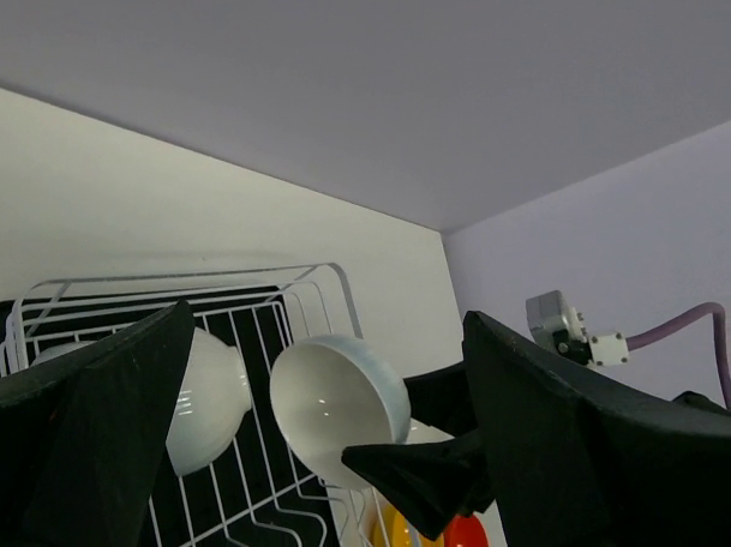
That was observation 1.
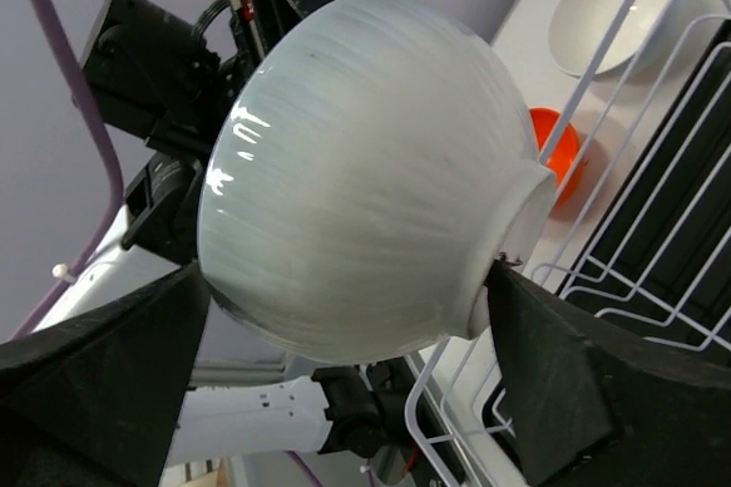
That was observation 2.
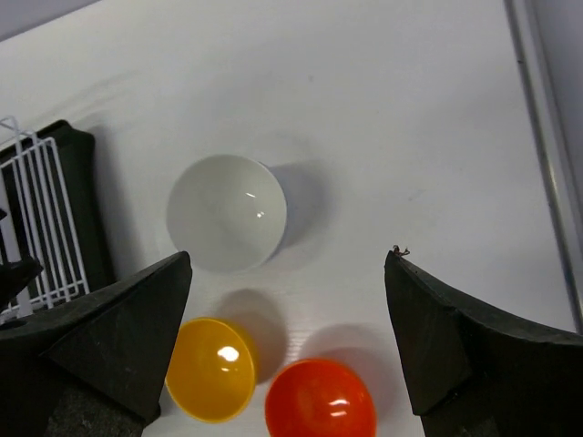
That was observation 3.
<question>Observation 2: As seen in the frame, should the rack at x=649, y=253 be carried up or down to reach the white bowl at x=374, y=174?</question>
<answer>up</answer>
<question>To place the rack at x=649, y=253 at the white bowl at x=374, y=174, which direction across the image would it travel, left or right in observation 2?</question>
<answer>left</answer>
